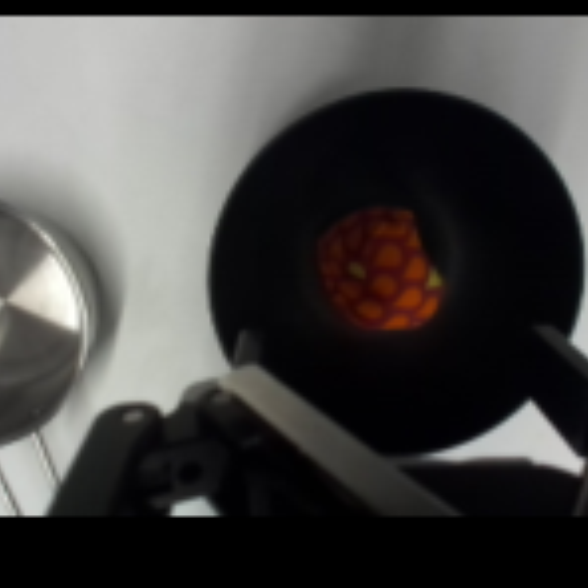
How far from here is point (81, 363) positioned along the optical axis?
0.771 ft

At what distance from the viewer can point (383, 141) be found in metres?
0.24

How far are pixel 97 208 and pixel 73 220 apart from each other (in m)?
0.01

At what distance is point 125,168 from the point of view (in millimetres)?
263

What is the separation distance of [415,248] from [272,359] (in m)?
0.10

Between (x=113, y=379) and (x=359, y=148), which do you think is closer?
(x=359, y=148)

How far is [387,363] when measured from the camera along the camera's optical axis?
0.886 ft

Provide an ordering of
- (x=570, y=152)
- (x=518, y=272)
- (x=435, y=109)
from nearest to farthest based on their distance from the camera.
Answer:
(x=435, y=109) → (x=518, y=272) → (x=570, y=152)

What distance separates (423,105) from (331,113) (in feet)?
0.13

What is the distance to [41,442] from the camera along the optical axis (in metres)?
0.28

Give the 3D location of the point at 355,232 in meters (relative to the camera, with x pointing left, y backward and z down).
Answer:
(-0.034, -0.261, -0.034)

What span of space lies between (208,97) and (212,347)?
0.14m

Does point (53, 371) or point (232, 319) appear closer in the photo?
point (232, 319)

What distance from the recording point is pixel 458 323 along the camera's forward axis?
26.7 centimetres

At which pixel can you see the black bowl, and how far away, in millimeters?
(510, 160), 217 millimeters

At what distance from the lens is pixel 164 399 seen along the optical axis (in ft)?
0.95

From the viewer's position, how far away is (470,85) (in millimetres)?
259

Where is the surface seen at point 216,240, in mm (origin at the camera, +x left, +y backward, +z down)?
(35, -214, -24)
